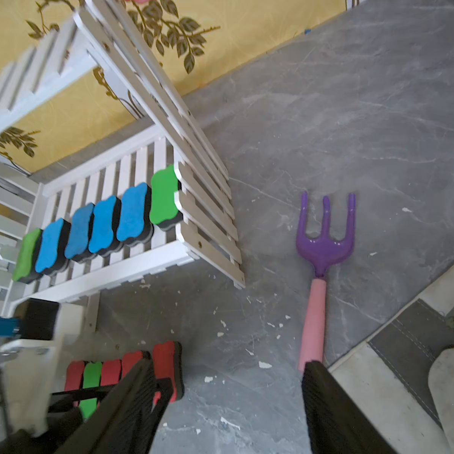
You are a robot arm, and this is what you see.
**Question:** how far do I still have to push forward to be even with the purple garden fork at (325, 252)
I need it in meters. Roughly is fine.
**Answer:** 0.22

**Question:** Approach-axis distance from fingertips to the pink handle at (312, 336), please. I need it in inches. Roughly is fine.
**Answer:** 6

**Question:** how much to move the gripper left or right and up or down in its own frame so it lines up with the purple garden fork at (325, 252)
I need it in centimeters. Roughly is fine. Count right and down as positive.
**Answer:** [13, 9]

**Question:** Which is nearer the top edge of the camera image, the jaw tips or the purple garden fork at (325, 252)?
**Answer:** the purple garden fork at (325, 252)

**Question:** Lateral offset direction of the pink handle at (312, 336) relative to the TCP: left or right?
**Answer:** right

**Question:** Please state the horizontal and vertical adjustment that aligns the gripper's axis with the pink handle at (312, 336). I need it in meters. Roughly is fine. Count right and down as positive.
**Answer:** [0.10, 0.14]

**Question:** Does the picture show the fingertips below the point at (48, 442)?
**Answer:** no

